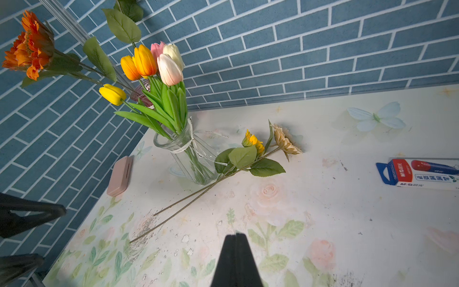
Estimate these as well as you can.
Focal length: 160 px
toward the pen box seen at x=422, y=173, the camera-relative depth direction for the pink case seen at x=119, y=176: closer
The pink case seen at x=119, y=176, compared to the pen box seen at x=422, y=173, appears on the left side in the image.
